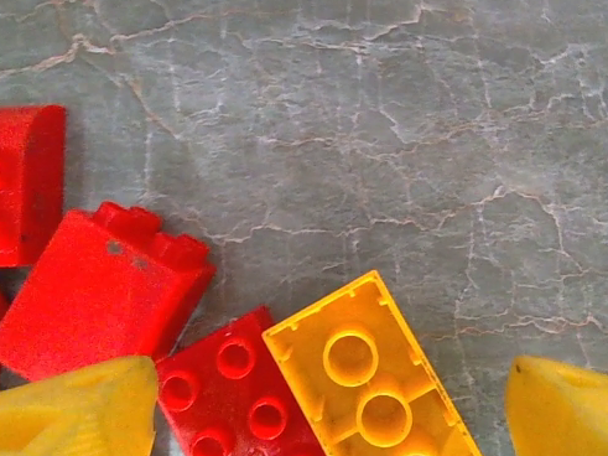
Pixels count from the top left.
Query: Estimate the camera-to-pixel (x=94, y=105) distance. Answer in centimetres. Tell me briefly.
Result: I'd say 14.9 cm.
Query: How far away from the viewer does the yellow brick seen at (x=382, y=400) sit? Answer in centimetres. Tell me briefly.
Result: It's about 11.9 cm away.
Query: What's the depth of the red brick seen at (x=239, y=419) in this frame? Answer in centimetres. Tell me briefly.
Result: Depth: 12.2 cm.
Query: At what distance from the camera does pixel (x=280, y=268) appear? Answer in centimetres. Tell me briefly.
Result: The depth is 14.2 cm.
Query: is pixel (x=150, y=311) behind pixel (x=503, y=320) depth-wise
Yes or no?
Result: No.
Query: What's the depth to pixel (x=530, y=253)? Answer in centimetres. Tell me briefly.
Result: Close to 13.6 cm.
